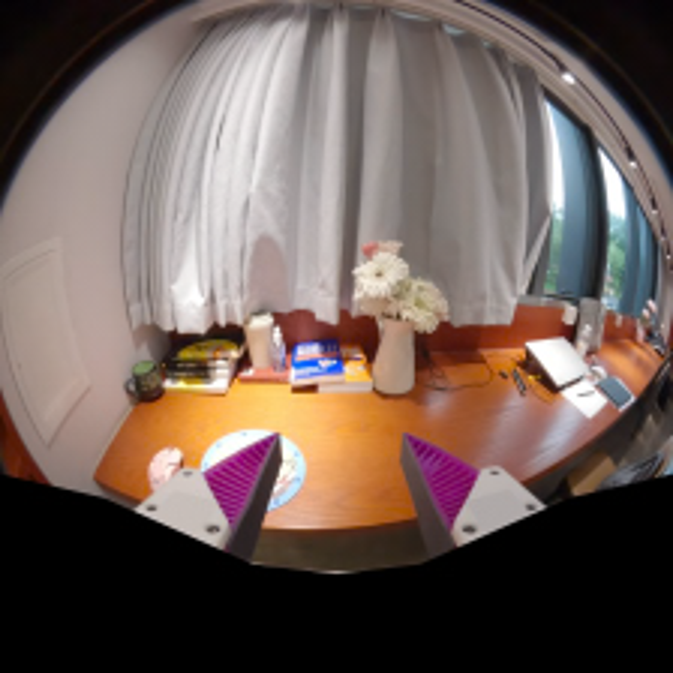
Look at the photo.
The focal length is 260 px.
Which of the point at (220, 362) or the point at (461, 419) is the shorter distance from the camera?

The point at (461, 419).

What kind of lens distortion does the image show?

Strong fisheye distortion.

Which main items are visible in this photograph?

A vase of flowers, books, a mug, a round patterned mat and grey curtains are visible around a wooden desk.

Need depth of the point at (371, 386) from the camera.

~0.704 m.

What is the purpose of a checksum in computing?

A checksum is used to detect errors in data that has been stored or transmitted.

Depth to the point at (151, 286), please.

~0.585 m.

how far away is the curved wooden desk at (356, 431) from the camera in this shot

~0.574 m.

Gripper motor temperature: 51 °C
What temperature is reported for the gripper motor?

51 °C.

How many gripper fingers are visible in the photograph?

Two.

